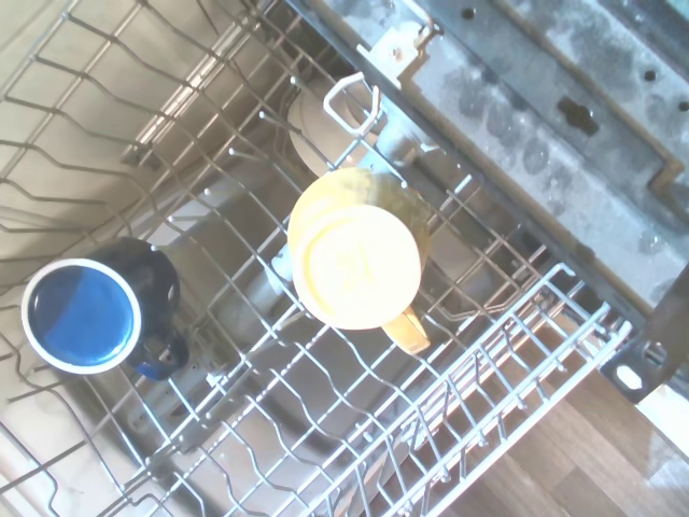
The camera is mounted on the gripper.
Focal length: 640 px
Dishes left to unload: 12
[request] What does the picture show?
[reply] Two upside-down mugs, one yellow and one dark blue, sit in a wire dishwasher rack seen from above.
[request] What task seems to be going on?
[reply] Loading or unloading a dishwasher
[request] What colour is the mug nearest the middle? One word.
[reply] Yellow
[request] Point x=202, y=489 vs point x=81, y=285, which is nearer the lens?
[reply] point x=81, y=285
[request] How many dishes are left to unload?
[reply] There are 12 dishes left to unload.
[request] Which is nearest the camera out of point x=187, y=239 and the mug @ x=93, y=313?
[reply] mug @ x=93, y=313
